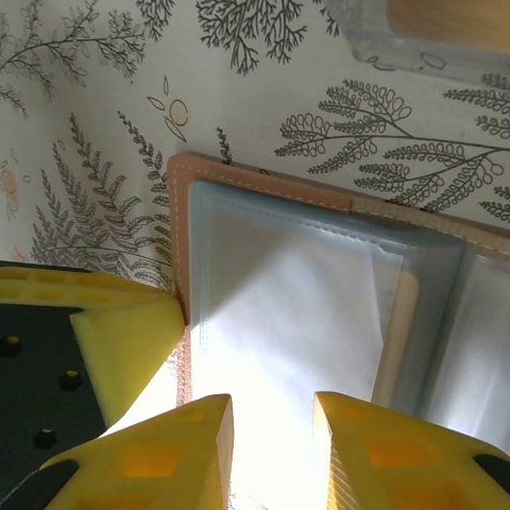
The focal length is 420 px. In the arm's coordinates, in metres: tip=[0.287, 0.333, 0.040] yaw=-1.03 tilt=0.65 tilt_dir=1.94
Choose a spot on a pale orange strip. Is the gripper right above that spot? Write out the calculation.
Pale orange strip: pixel (398, 329)
Going straight down, the gripper lands at: (317, 371)
Gap right in the image ≈ 0.021 m
Gap up in the image ≈ 0.019 m
Image right, in the arm's axes = (cos(yaw), sin(yaw)) = (cos(-1.03), sin(-1.03)) = (0.515, -0.857)
Image up, in the arm's axes = (-sin(yaw), cos(yaw)) = (0.857, 0.515)
Move = gap right * image right + gap up * image up = 0.021 * (0.515, -0.857) + 0.019 * (0.857, 0.515) = (0.027, -0.008) m
Target = tip + move = (0.287, 0.333) + (0.027, -0.008) = (0.314, 0.325) m
Length of the move = sqrt(0.027^2 + (-0.008)^2) = 0.028 m
Lined up (within 0.02 m)? 0.028 >= 0.02, so no
